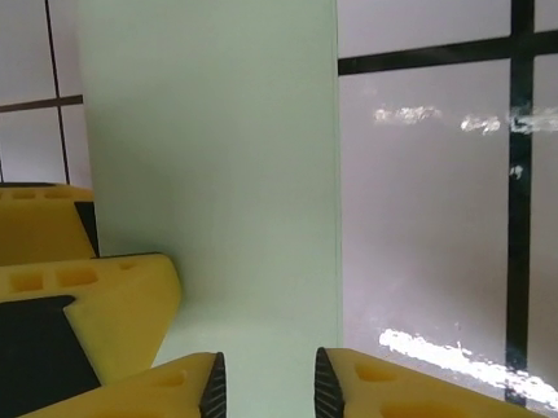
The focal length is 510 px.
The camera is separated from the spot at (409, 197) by 10.8 centimeters.
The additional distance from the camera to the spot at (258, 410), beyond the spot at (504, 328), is 6.0 centimeters.
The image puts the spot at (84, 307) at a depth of 11.5 centimeters.
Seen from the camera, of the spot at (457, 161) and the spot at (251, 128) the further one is the spot at (251, 128).
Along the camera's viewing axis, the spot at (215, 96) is 14.1 centimeters out.
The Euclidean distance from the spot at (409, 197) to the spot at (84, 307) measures 7.6 centimeters.
